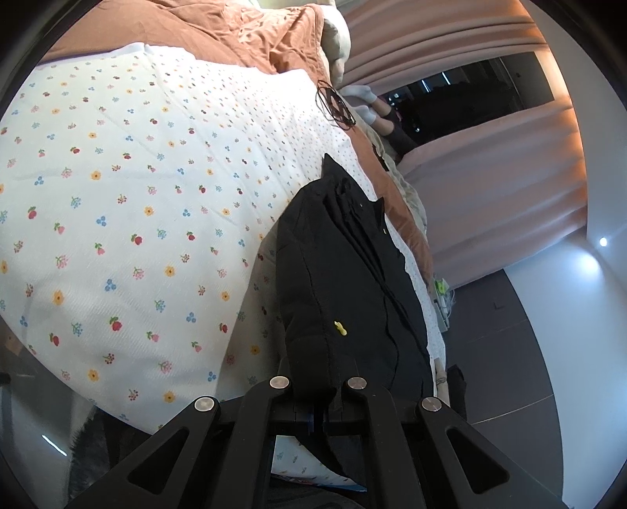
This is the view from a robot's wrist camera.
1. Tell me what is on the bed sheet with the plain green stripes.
The bed sheet isn't striped in green; it is white with small flowers and fruit printed on it, and a black garment is lying on it.
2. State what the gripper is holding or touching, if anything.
a black garment
3. Tell which is farther away: the flowered white bedspread at 117,195 or the spot at 345,282.
The spot at 345,282
4. distance from pixel 391,224 to the pink curtains at 489,176?
About 120.3cm
5. Is pixel 391,224 nearer than 50cm to the camera or not? Yes or no?
No
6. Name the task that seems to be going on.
handling a garment on a bed
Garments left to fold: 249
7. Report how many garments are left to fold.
249 garments
